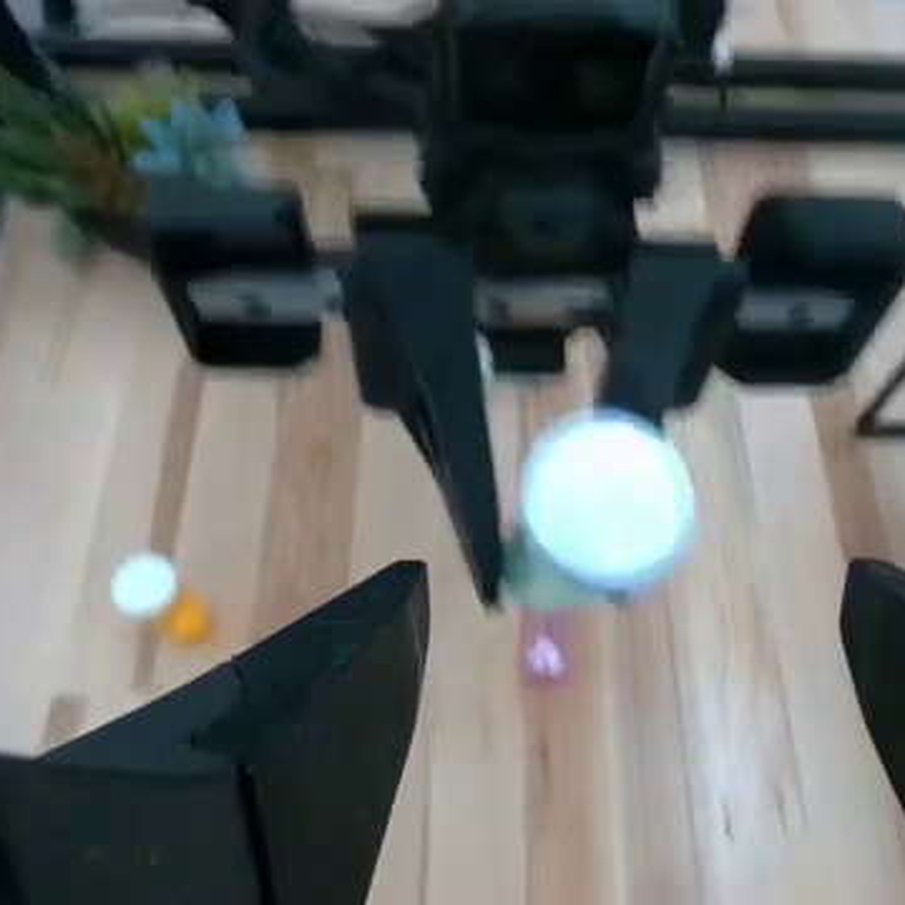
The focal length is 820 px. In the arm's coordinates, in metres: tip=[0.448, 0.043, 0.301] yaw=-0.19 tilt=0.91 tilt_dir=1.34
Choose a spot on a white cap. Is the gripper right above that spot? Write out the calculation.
White cap: pixel (607, 488)
Spot straight below the gripper: (557, 853)
Error right in the image ≈ -0.004 m
Error up in the image ≈ 0.017 m
Image right, in the arm's axes = (cos(yaw), sin(yaw)) = (cos(-0.19), sin(-0.19)) = (0.982, -0.189)
Image up, in the arm's axes = (-sin(yaw), cos(yaw)) = (0.189, 0.982)
Move = error right * image right + error up * image up = -0.004 * (0.982, -0.189) + 0.017 * (0.189, 0.982) = (-0.001, 0.017) m
Target = tip + move = (0.448, 0.043) + (-0.001, 0.017) = (0.447, 0.060) m
Distance to move = sqrt((-0.001)^2 + 0.017^2) = 0.017 m
Lined up (within 0.02 m)? 0.017 < 0.02, so yes
